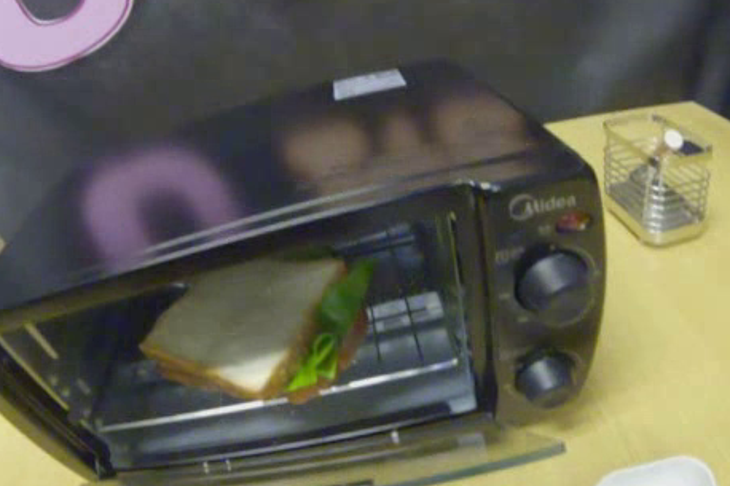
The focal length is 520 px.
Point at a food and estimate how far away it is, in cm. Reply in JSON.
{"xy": [254, 338], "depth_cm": 29.2}
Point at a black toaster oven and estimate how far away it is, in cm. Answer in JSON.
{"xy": [389, 166], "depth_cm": 21.7}
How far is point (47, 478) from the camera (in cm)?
37.1
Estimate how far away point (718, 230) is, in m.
0.421
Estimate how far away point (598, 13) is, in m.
0.522
